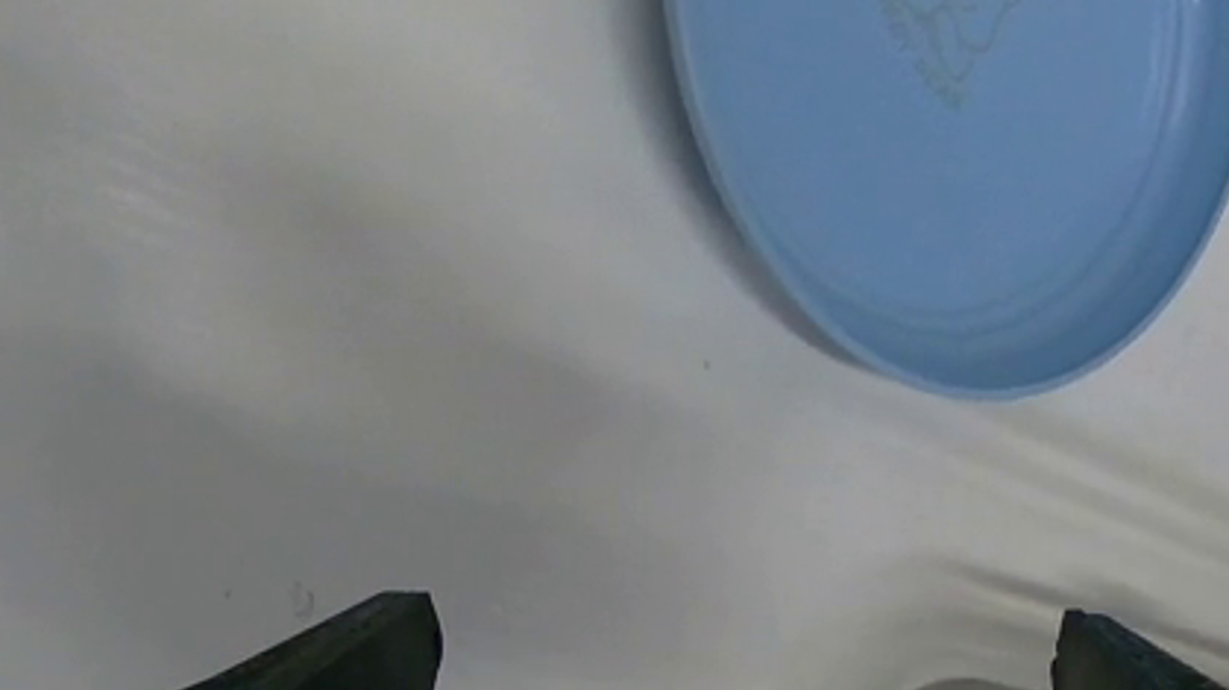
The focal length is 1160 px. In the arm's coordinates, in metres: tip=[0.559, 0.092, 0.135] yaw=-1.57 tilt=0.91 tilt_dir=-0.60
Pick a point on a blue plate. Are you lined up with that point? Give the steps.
Blue plate: pixel (969, 4)
Where the gripper would land if it went straight down: (432, 497)
Offset right in the image: about 0.141 m
Offset up in the image: about 0.117 m
Image right, in the arm's axes = (cos(yaw), sin(yaw)) = (cos(-1.57), sin(-1.57)) = (0.001, -1.000)
Image up, in the arm's axes = (-sin(yaw), cos(yaw)) = (1.000, 0.001)
Move = offset right * image right + offset up * image up = 0.141 * (0.001, -1.000) + 0.117 * (1.000, 0.001) = (0.117, -0.141) m
Goal = tip + move = (0.559, 0.092) + (0.117, -0.141) = (0.676, -0.049) m
Distance to move = sqrt(0.117^2 + (-0.141)^2) = 0.183 m
Lined up (within 0.02 m)? 0.183 >= 0.02, so no
